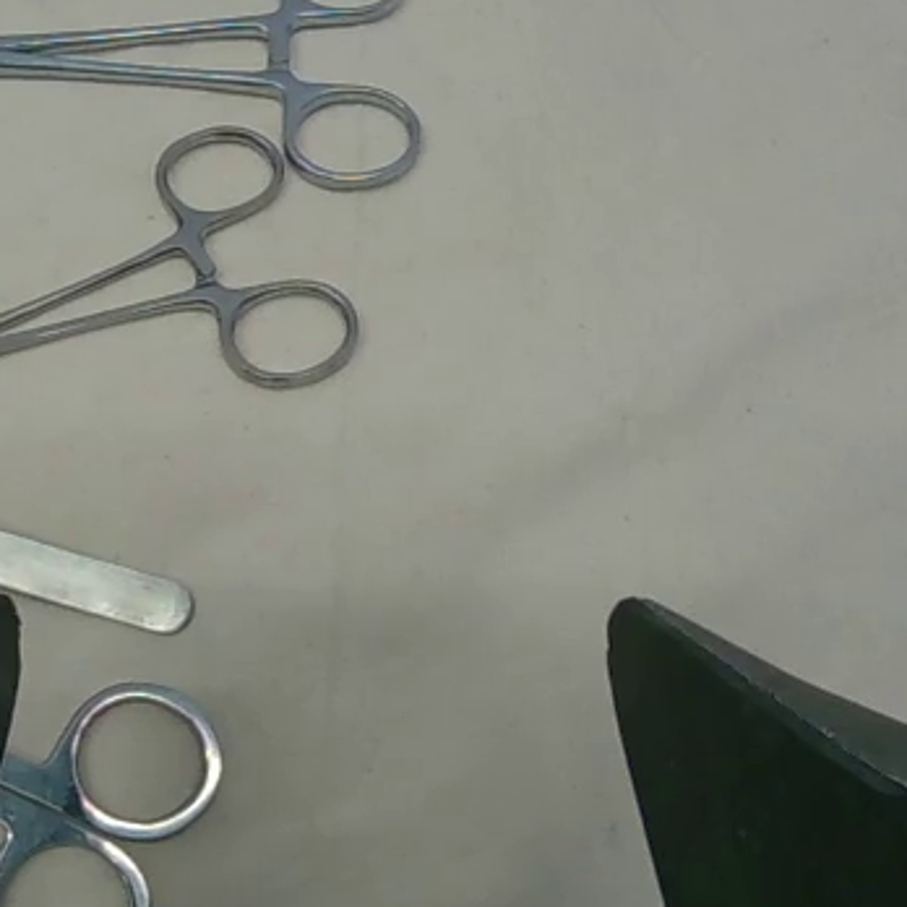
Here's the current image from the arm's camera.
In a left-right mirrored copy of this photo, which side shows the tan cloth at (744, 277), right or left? Left.
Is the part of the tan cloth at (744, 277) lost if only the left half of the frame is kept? Yes.
